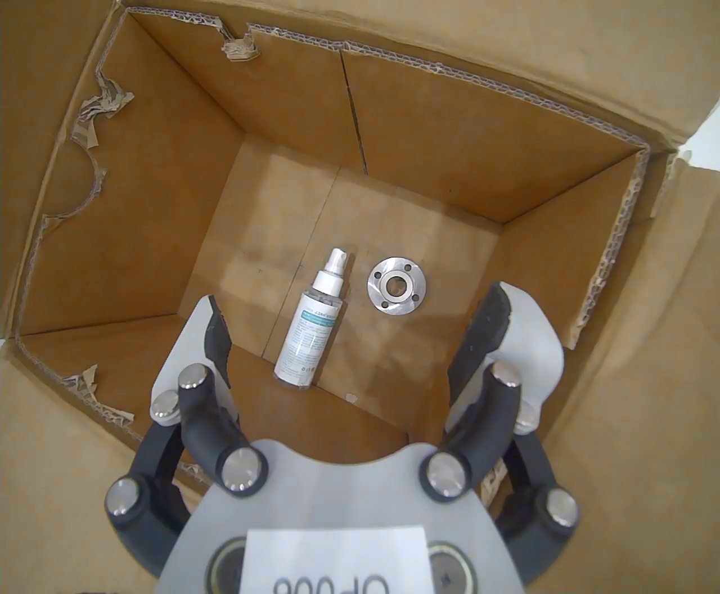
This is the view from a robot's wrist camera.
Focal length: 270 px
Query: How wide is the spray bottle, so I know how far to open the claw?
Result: Around 0.037 m, I'd say.
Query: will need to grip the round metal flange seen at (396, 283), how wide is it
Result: My estimate is 0.055 m.
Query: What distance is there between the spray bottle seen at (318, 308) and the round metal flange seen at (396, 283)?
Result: Close to 0.077 m.
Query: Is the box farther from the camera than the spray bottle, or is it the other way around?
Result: Probably the box.
